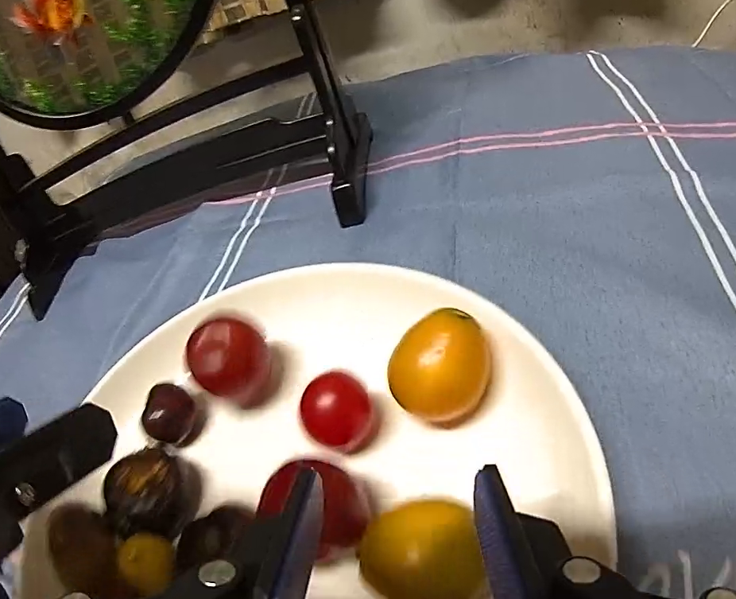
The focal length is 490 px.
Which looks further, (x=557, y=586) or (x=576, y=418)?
(x=576, y=418)

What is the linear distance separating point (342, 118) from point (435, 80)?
16.5 centimetres

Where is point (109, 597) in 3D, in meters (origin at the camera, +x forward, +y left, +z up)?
(0.143, 0.103, -0.110)

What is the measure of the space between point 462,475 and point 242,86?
313mm

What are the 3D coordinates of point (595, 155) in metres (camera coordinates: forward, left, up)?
(0.280, -0.143, 0.096)

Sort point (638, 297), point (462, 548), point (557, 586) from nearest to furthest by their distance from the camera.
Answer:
point (557, 586) → point (462, 548) → point (638, 297)

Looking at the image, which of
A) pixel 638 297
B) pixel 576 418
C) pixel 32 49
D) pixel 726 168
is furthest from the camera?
pixel 32 49

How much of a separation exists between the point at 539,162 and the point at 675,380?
17.7 centimetres

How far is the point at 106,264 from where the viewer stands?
0.40 metres

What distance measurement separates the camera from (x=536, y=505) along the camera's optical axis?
0.14m

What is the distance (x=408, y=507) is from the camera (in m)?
0.13

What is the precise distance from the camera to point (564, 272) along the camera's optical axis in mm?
223

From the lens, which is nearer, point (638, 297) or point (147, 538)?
point (147, 538)

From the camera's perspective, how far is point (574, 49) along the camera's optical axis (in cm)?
81.0

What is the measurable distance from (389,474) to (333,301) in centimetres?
8.7

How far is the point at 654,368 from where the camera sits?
0.557 ft

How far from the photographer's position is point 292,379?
224 mm

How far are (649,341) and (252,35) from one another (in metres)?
1.00

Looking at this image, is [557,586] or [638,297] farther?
[638,297]

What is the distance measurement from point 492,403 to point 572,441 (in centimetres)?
3.9

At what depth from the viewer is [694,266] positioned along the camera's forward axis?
0.20 meters

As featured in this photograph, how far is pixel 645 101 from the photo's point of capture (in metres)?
0.31

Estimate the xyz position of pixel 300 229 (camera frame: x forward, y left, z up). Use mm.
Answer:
(347, 49, 51)
